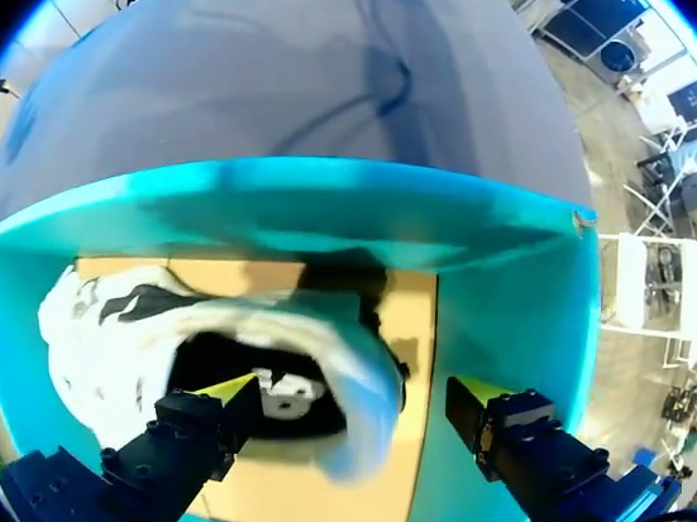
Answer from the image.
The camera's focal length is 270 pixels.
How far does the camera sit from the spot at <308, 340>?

0.100m

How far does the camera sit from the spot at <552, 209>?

0.061m

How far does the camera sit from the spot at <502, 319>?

0.109m

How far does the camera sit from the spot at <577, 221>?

0.060m

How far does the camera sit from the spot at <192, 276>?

0.181m

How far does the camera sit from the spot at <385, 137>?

0.207m

